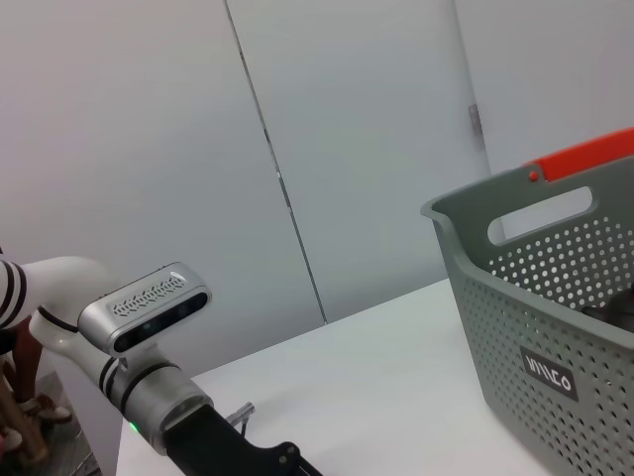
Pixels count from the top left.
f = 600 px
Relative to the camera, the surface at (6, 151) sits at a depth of 0.81 m.
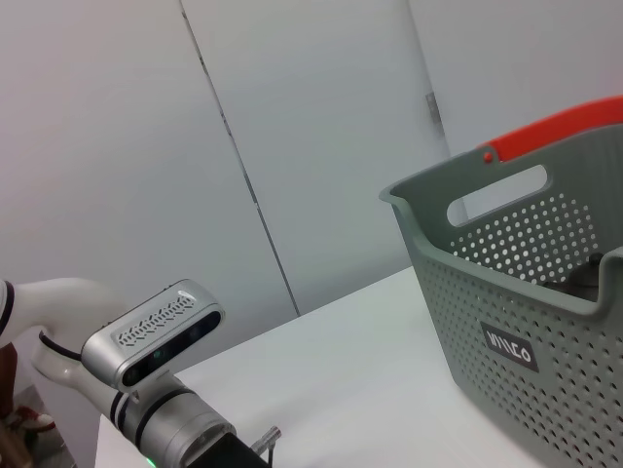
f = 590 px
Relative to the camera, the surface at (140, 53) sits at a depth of 0.80 m.
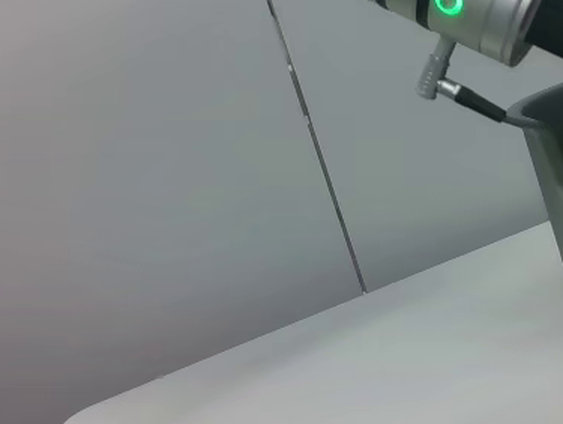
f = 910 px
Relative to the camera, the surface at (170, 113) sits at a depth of 0.87 m.
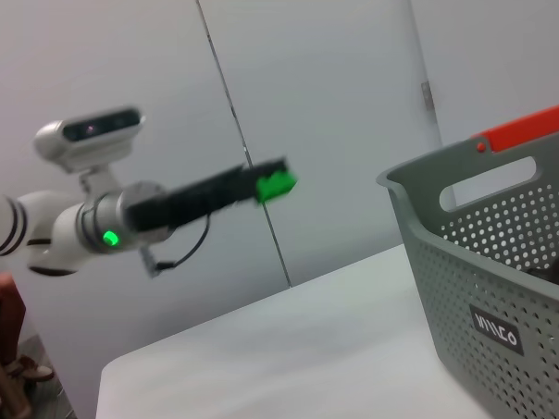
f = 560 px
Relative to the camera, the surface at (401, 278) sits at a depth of 0.75 m.
